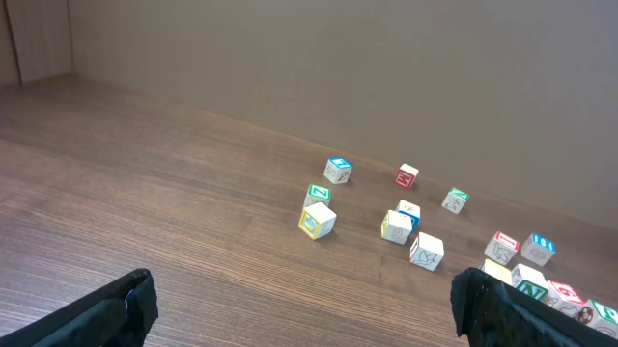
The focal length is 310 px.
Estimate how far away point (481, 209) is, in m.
0.566
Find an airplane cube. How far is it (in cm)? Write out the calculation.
Location: (428, 246)
Endpoints: (421, 266), (433, 237)
Span in pixels = √((433 − 421)² + (266 − 237)²) = 31 px
Actual span ≈ 3.9 cm
Depth = focal length × actual span ÷ span in pixels = 310 × 3.9 ÷ 31 = 39.0 cm
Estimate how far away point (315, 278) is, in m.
0.328
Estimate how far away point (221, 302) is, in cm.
27.6
